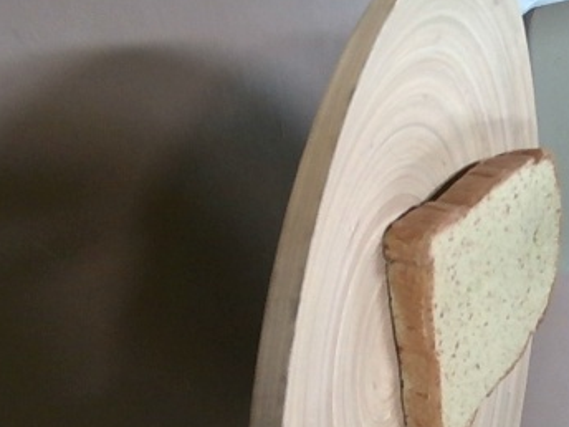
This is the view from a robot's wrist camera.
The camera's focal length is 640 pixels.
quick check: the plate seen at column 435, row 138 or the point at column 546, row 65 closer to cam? The plate seen at column 435, row 138.
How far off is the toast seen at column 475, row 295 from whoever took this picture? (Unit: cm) 25.7 cm.
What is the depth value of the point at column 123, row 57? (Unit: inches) 9.4 in.
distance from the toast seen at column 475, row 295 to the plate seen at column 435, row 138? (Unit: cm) 6.5 cm.
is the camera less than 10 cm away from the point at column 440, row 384 No.
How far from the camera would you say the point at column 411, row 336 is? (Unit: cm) 23.6 cm.
